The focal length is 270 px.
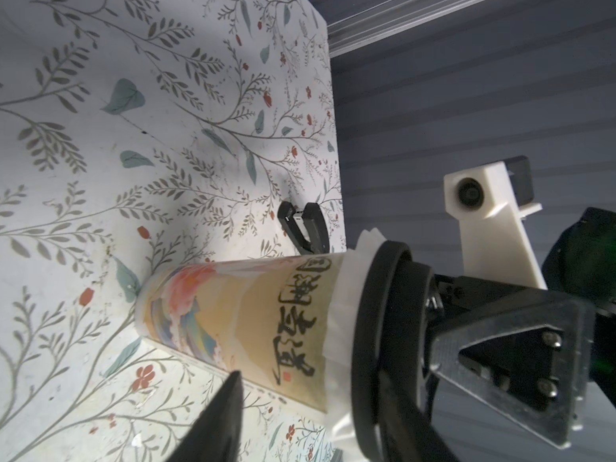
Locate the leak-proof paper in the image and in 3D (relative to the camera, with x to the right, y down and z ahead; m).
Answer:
(342, 324), at (0.012, 0.032, 0.096)

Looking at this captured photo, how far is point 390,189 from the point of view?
0.534 meters

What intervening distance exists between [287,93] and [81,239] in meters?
0.291

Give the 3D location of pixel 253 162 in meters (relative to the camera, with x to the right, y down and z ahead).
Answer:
(-0.060, -0.071, 0.296)

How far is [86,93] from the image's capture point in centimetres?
16.2

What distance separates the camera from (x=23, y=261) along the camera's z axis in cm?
13.6

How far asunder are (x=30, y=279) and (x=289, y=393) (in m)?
0.146

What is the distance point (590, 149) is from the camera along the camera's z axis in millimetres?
393

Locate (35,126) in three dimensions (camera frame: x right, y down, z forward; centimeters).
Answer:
(-14.6, -5.3, 14.2)

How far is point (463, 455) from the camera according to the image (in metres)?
0.527

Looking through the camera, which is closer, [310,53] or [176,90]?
[176,90]

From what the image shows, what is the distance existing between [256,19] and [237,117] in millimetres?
124

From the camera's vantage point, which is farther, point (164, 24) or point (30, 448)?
point (164, 24)

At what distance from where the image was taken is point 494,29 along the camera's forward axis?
1.382 feet

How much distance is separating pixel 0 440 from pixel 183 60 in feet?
0.825

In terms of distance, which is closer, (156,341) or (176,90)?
(156,341)

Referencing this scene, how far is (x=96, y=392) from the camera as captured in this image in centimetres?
16.2

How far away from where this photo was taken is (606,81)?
1.229 feet
